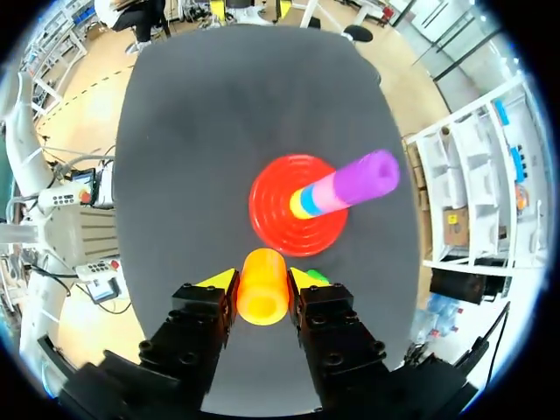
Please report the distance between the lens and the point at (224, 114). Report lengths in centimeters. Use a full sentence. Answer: The point at (224, 114) is at a depth of 31.7 centimeters.
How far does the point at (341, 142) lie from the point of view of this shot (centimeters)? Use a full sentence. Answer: In this image, the depth of the point at (341, 142) is roughly 33.8 centimeters.
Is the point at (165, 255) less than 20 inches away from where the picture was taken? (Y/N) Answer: Y.
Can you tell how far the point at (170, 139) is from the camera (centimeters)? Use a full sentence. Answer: The point at (170, 139) lies at roughly 30.0 centimeters from the camera.
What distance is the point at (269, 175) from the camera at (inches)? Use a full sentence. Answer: From where the picture was taken, the point at (269, 175) is about 11.6 inches away.
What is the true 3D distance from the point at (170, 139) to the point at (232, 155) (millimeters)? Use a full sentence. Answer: Measured in 3D, the distance from the point at (170, 139) to the point at (232, 155) is 129 millimeters.
